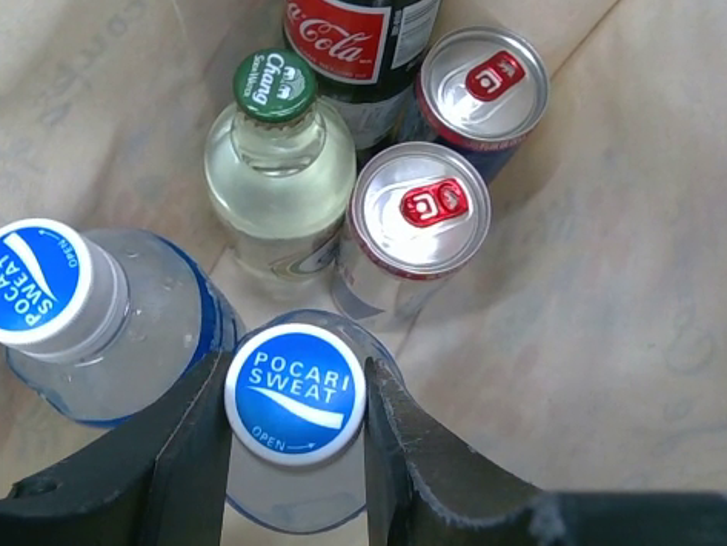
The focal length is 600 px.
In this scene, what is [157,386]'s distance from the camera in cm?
15.9

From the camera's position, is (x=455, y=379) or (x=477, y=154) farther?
(x=455, y=379)

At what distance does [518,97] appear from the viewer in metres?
0.237

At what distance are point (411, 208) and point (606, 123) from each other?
0.268ft

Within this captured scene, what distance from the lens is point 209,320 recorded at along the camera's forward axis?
174mm

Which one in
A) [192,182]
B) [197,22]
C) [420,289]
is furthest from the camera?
[192,182]

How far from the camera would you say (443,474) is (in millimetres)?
80

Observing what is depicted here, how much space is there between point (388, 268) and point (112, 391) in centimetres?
10.3

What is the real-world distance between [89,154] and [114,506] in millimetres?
161

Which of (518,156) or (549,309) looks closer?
(549,309)

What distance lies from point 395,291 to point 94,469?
0.168 meters

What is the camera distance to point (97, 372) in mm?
147

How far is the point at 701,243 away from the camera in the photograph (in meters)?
0.165

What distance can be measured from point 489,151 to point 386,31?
6.2 cm

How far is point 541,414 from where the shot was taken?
220mm

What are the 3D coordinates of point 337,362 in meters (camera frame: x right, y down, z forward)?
(-0.005, 0.018, 0.121)

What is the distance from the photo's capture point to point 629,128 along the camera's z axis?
21.2 cm

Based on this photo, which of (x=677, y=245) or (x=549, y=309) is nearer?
(x=677, y=245)

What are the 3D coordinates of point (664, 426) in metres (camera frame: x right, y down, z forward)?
(0.085, 0.043, 0.173)

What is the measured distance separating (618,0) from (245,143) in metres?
0.140

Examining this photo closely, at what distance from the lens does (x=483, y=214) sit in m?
0.222

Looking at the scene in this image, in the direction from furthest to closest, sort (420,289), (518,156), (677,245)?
(518,156)
(420,289)
(677,245)

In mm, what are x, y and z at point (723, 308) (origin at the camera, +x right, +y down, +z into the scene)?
(91, 9, 156)
